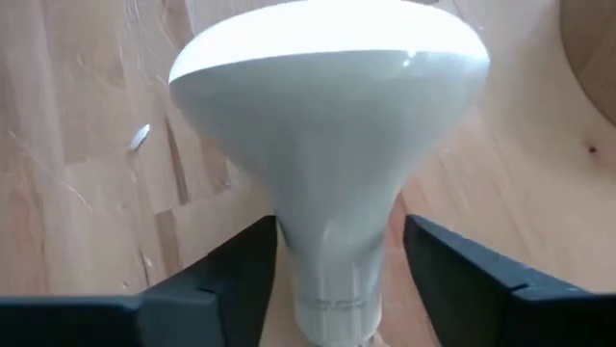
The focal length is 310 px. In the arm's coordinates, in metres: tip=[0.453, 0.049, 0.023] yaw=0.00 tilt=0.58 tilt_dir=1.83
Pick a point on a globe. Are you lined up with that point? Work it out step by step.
Globe: at (327, 88)
Going straight down, the gripper lands at: (343, 227)
Gap right in the image ≈ 0.001 m
Gap up in the image ≈ 0.025 m
Image right, in the arm's axes = (cos(yaw), sin(yaw)) = (cos(0.00), sin(0.00)) = (1.000, 0.000)
Image up, in the arm's axes = (-sin(yaw), cos(yaw)) = (0.000, 1.000)
Move = gap right × image right + gap up × image up = 0.001 × (1.000, 0.000) + 0.025 × (0.000, 1.000) = (0.001, 0.025) m
Goal = tip + move = (0.453, 0.049) + (0.001, 0.025) = (0.454, 0.074) m
Distance to move = √(0.001² + 0.025²) = 0.025 m
Lined up (within 0.02 m)? 0.025 ≥ 0.02, so no
